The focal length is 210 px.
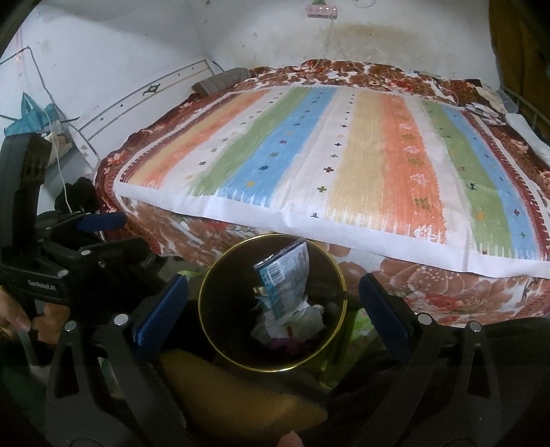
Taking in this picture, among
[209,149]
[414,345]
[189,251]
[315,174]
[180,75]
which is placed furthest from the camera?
[180,75]

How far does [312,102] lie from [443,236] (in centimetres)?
67.3

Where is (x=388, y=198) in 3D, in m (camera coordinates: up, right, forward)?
(0.033, 0.202, 0.330)

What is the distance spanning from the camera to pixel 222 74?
1.205 meters

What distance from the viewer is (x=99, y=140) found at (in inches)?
31.14

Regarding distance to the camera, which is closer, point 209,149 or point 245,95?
point 209,149

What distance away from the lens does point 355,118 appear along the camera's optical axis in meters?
0.574

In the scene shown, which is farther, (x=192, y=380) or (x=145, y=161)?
(x=145, y=161)

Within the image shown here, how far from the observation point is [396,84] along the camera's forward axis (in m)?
0.807

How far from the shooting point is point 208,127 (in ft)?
2.420

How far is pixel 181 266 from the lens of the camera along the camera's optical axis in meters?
1.012

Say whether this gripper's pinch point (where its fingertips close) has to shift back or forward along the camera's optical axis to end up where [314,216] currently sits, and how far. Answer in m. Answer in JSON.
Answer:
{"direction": "forward", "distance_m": 0.223}

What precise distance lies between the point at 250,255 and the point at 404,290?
1.041 ft

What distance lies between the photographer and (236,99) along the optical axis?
0.950 m

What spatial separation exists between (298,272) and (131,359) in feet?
1.169

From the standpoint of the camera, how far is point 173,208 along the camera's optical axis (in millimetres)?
482

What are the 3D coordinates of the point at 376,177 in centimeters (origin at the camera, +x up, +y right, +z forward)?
(7.6, 20.0, 36.9)

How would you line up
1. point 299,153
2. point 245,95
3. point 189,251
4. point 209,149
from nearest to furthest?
1. point 299,153
2. point 209,149
3. point 189,251
4. point 245,95

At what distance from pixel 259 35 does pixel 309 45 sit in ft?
1.208

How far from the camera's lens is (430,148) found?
0.419m

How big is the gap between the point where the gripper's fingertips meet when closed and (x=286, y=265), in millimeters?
234

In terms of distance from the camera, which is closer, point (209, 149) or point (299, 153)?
point (299, 153)

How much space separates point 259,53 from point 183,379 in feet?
5.616

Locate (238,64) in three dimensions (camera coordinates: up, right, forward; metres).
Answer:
(1.172, -0.261, 1.298)

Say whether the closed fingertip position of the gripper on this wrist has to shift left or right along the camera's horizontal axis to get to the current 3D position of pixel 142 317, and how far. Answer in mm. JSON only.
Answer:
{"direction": "left", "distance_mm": 54}

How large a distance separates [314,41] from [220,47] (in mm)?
740

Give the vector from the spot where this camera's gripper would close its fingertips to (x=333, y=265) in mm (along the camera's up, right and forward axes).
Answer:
(-42, 98, 199)
